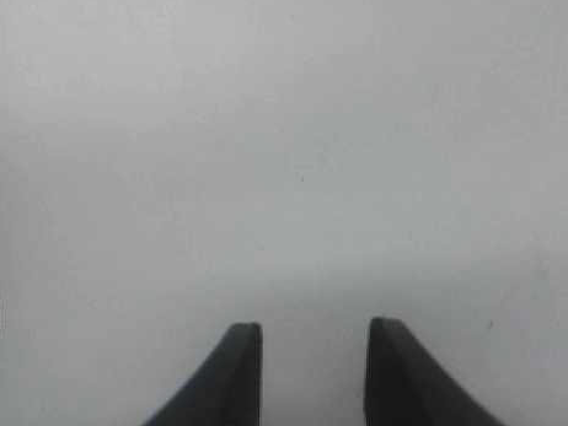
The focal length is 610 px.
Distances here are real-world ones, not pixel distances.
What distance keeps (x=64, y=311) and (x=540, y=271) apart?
0.652 ft

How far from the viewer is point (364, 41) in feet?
0.820

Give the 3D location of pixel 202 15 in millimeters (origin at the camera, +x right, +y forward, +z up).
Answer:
(-32, 246, 79)

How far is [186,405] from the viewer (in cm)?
8.6

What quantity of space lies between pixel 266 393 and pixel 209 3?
0.527 ft

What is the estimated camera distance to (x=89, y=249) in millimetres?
248

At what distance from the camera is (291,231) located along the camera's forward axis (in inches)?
9.96

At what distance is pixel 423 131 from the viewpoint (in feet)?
0.835

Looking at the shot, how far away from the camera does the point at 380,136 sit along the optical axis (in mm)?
253

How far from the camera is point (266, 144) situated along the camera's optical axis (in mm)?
250

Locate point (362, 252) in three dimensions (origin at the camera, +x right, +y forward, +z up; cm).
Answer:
(3.3, 25.6, -1.7)

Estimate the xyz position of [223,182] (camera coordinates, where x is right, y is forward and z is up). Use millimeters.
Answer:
(-25, 250, 12)

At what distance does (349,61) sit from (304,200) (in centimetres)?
6.0

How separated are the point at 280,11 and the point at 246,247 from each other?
0.316ft

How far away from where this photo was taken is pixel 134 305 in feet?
0.823

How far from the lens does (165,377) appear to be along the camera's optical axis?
0.833 ft

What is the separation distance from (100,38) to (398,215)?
139mm

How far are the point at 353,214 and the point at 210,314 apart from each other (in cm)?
7.2
